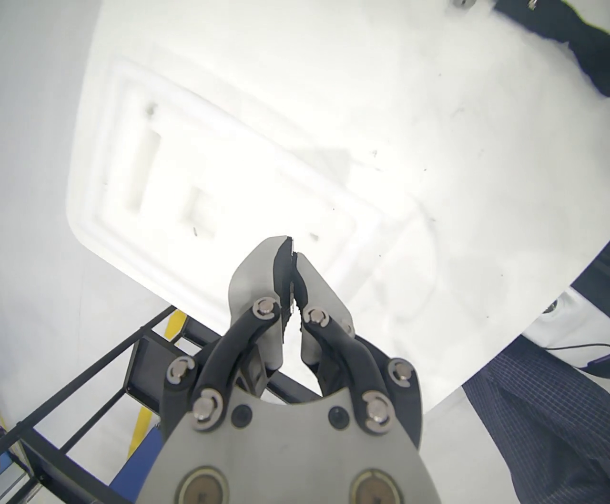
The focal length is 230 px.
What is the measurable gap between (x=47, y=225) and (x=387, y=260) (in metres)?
1.80

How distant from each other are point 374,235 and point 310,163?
0.323 ft

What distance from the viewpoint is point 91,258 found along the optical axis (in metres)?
1.20

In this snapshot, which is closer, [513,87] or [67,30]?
[513,87]

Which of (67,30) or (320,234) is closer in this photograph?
(320,234)

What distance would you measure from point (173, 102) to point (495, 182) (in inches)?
13.10

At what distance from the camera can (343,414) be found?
6.0 centimetres

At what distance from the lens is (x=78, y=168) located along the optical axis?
29.2 centimetres

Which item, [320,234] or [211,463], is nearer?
[211,463]

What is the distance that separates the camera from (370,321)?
0.882 feet

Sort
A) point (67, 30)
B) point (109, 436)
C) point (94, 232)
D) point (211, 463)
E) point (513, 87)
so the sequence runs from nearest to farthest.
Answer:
point (211, 463) → point (513, 87) → point (94, 232) → point (67, 30) → point (109, 436)

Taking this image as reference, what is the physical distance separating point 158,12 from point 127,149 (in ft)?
0.48

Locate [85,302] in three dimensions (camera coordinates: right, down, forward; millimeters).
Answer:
(-1268, 285, 1336)

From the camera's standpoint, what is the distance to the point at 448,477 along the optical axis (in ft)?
3.99

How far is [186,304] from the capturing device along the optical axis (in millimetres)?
269

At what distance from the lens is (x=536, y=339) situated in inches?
19.70

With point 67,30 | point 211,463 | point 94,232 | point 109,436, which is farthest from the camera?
point 109,436

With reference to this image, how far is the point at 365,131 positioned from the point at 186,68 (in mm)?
197

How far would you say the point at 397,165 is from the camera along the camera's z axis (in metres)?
0.21

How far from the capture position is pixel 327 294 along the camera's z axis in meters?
0.10

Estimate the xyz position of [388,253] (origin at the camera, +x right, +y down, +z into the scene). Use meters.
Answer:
(0.102, -0.003, 0.240)

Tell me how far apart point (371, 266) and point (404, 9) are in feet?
0.76

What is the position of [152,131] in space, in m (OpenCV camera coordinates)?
(-0.155, -0.138, 0.245)
